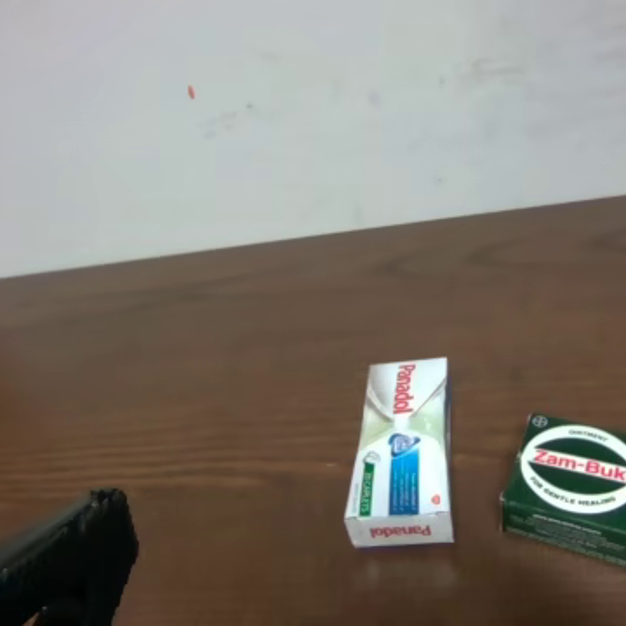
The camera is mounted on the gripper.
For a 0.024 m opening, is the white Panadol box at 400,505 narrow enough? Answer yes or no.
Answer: no
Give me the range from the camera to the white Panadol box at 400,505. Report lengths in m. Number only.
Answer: 0.268
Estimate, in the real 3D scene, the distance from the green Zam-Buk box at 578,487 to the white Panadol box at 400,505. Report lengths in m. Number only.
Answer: 0.083
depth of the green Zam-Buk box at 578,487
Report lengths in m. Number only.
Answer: 0.262
